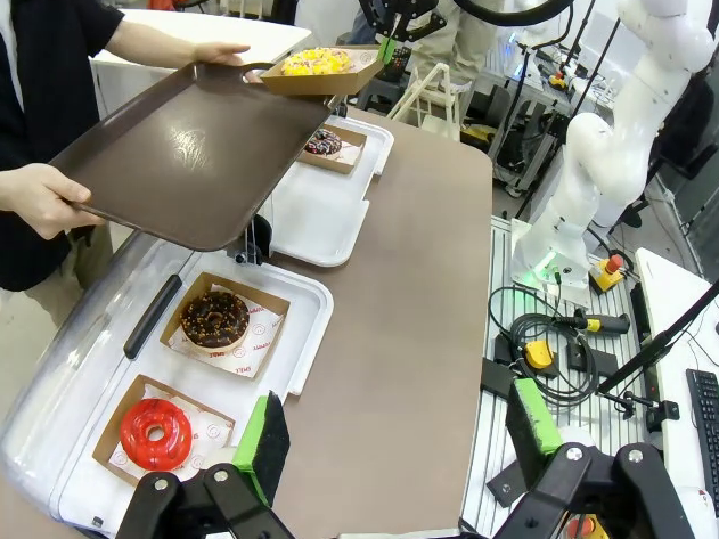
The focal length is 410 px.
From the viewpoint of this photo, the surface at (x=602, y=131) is 28.2 inches away.
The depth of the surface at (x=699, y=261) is 92.8 inches.
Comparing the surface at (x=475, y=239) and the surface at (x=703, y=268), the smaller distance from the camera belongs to the surface at (x=475, y=239).
